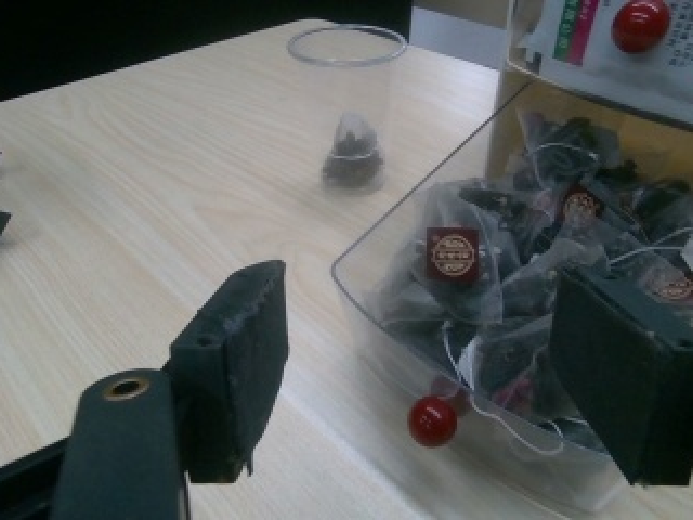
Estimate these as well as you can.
Depth-wise, the spot at pixel 546,282 or the cup at 347,102: which comes first? Answer: the spot at pixel 546,282
What's the depth of the spot at pixel 289,126 in this frame? Answer: approximately 0.406 m
Say whether the tray at 384,245 is located less than 0.1 m from the camera that shot this. Answer: no
How long would a straight line from the tray at 384,245 to the small red ball at 434,421 be? Answer: approximately 0.074 m
